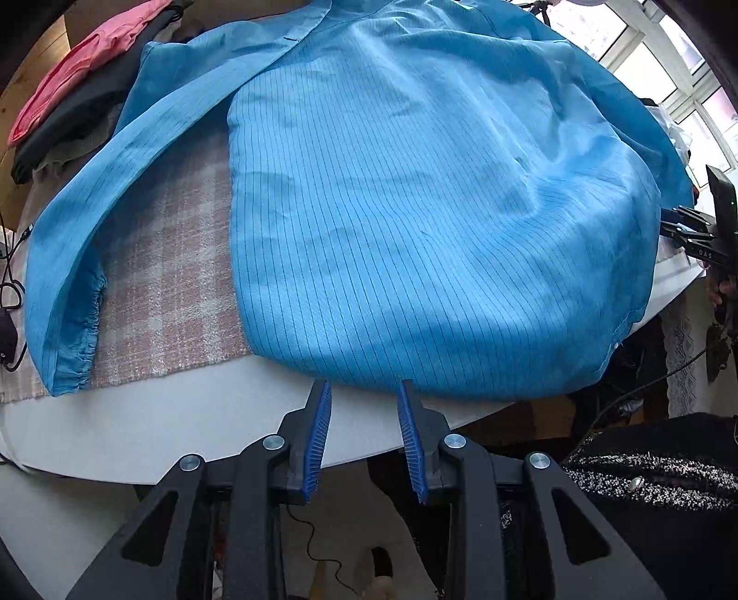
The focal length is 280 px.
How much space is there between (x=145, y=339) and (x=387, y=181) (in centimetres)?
21.7

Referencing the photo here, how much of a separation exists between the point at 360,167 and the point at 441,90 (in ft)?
0.544

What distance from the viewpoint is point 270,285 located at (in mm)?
171

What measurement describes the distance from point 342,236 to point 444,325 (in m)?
0.088

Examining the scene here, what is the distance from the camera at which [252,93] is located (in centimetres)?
20.7

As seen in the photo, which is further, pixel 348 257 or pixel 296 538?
pixel 296 538

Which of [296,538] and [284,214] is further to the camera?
[296,538]

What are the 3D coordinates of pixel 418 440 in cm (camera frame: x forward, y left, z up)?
(7.9, -1.6, -3.9)

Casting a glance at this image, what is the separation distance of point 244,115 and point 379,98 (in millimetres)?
131

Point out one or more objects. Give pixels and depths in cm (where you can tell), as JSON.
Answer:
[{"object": "charger", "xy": [7, 314]}, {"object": "blue pinstriped coat", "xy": [415, 208], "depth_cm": 19.7}, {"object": "white table", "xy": [162, 416], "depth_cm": 14.8}]

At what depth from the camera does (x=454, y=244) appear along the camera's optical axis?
19.3 centimetres

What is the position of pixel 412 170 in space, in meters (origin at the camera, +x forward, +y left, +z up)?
(0.204, -0.037, 0.111)

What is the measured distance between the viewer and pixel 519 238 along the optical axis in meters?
0.184

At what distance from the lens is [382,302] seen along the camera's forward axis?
0.176m

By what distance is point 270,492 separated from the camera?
0.187ft

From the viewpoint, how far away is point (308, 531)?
82.8 centimetres

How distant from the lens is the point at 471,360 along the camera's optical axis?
16.5cm
